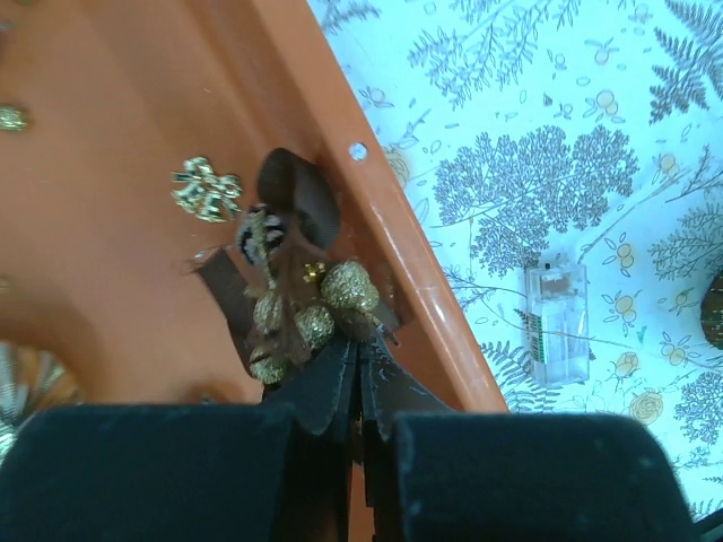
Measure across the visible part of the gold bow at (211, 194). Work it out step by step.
Real size ≈ 3.9 cm
Endpoints: (174, 172), (239, 211)
Apparent size = √((239 − 174)² + (211 − 172)²) = 76 px
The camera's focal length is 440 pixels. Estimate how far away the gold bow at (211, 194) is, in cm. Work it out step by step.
Depth = focal length × real size / apparent size = 440 × 3.9 / 76 = 22.6 cm
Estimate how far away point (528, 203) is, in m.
0.270
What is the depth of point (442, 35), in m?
0.244
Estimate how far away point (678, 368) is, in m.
0.308
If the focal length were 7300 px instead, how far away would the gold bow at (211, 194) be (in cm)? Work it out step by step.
Depth = focal length × real size / apparent size = 7300 × 3.9 / 76 = 374.6 cm
